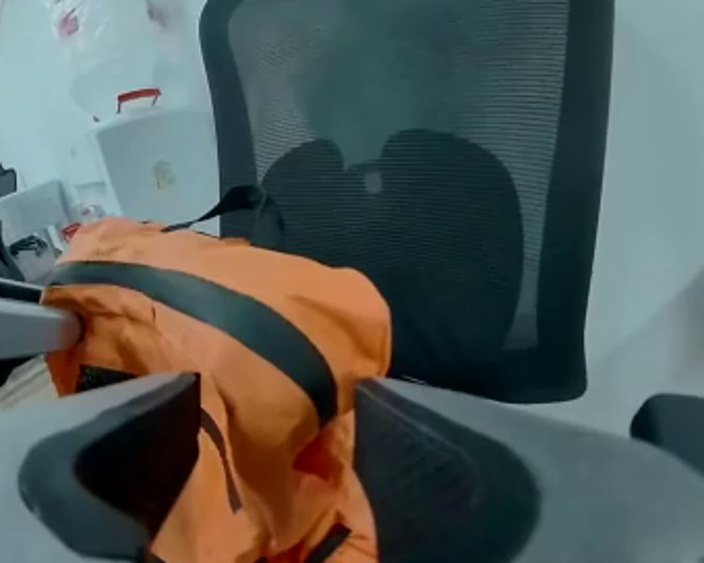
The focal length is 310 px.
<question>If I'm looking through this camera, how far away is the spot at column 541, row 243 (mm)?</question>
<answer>284 mm.</answer>
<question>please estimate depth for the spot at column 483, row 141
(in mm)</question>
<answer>274 mm.</answer>
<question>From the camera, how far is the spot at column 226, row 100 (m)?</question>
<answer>0.394 m.</answer>
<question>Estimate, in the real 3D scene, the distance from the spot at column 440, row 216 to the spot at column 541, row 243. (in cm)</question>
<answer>9.9 cm.</answer>
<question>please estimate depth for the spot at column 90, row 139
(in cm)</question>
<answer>40.8 cm.</answer>
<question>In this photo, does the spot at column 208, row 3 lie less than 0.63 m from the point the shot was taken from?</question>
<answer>Yes.</answer>
